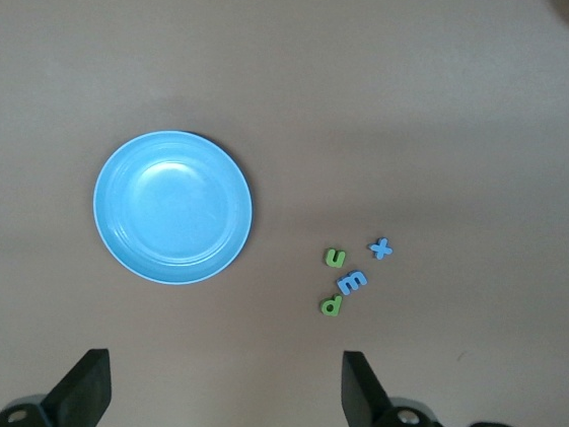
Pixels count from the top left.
In terms of horizontal position, is the sky blue plate at (x=173, y=202) to the right of the gripper? Answer in JSON.
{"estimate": false}

Horizontally in the frame, is the hand to the right or left of the blue cross-shaped letter? Answer in JSON.
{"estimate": "left"}

Say the robot moves its gripper 18 centimetres forward in the direction it's pointing. Would the fingertips end up past where they'd be level with the blue cross-shaped letter? Answer in JSON.
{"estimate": false}

